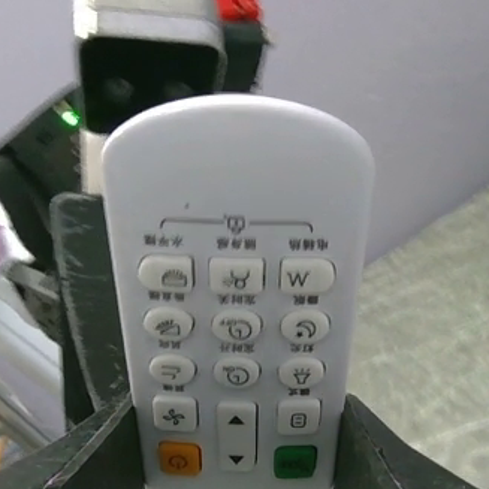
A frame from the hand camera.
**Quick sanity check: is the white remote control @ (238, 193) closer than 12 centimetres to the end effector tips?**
Yes

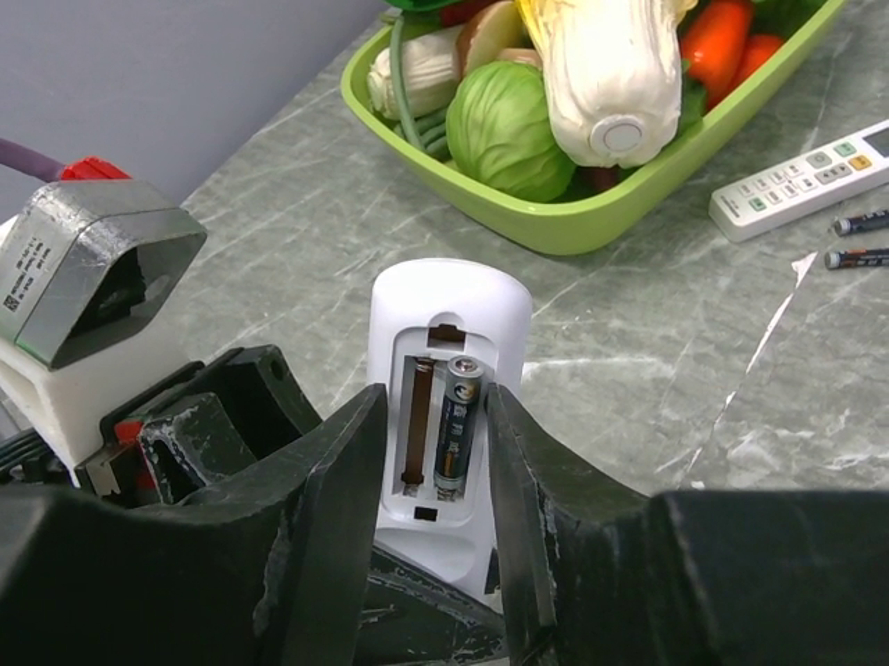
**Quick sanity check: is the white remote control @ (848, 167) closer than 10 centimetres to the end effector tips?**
No

